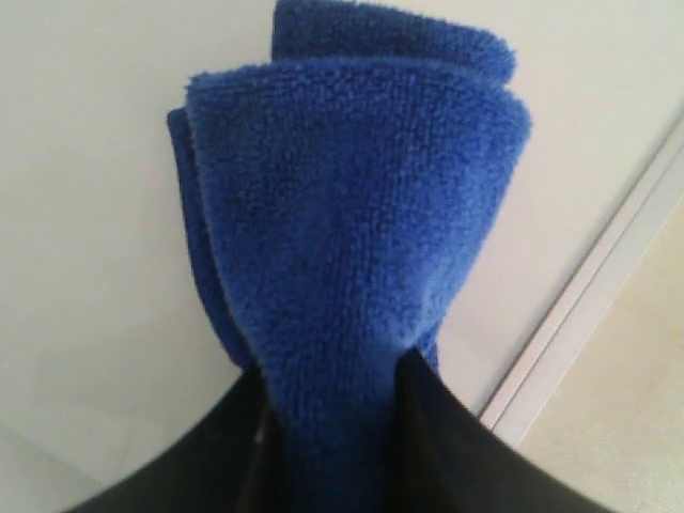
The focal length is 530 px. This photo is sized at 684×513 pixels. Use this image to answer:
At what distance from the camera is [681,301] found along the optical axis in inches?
7.51

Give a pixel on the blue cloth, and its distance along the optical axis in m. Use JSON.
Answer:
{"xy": [353, 214], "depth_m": 0.090}

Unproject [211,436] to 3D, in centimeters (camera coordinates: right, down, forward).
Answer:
(-1.8, 2.8, 7.3)

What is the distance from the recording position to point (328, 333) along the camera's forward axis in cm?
8.8

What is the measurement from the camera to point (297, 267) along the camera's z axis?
91 millimetres

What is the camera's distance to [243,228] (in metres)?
0.096

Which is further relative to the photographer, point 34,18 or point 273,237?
point 34,18

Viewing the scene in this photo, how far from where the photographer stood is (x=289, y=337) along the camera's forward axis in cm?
8.9

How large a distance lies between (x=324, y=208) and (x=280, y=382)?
0.098 ft

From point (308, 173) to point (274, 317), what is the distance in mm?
26

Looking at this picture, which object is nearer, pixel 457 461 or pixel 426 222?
pixel 457 461

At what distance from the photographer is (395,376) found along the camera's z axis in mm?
93

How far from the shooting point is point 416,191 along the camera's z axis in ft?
0.305

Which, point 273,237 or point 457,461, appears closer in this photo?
point 457,461

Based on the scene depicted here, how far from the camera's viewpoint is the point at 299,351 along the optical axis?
0.088 meters

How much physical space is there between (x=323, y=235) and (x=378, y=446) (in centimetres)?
3.7

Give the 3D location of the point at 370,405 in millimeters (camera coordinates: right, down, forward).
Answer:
(5, 29, 89)
